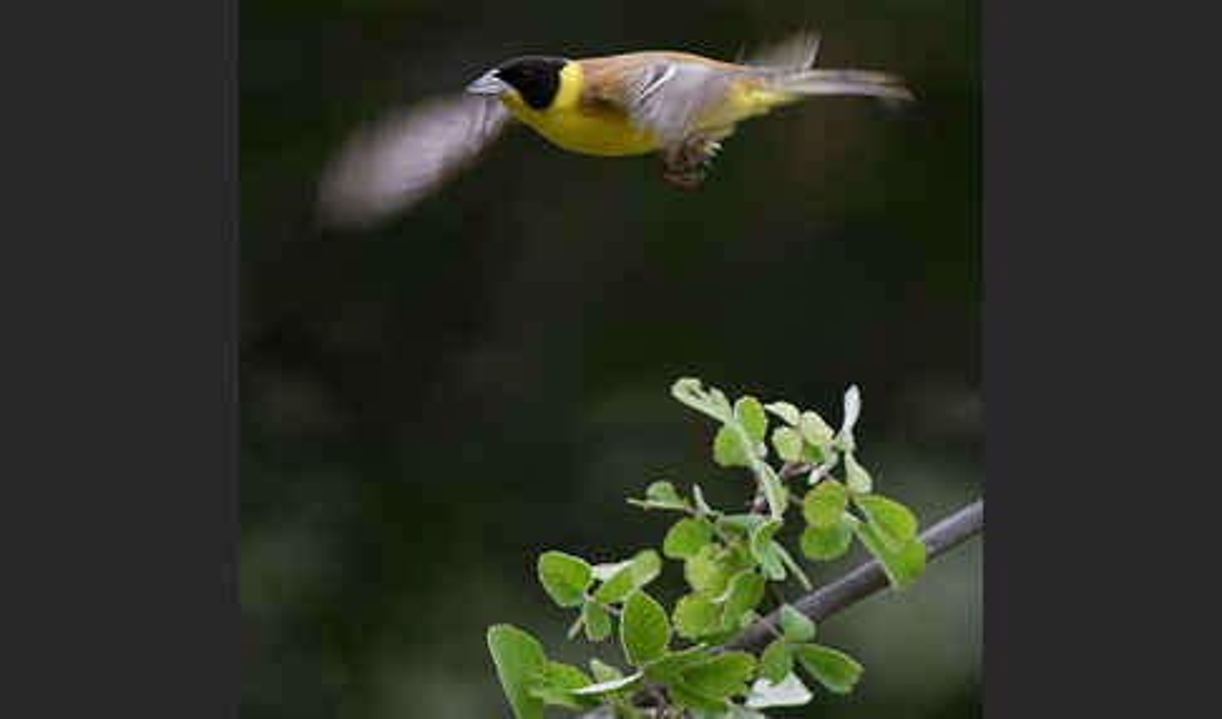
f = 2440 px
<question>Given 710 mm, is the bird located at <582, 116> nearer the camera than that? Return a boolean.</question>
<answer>false</answer>
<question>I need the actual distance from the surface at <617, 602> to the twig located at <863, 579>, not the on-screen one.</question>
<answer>around 88 mm</answer>
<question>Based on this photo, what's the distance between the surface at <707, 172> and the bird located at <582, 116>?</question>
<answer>around 65 mm</answer>
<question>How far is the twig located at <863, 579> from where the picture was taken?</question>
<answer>around 864 mm</answer>
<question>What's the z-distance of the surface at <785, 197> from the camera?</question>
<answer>around 1011 mm</answer>
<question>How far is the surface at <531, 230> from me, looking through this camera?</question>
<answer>around 1025 mm</answer>
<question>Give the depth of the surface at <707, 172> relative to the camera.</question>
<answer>around 982 mm</answer>
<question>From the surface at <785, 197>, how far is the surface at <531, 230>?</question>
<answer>around 108 mm</answer>
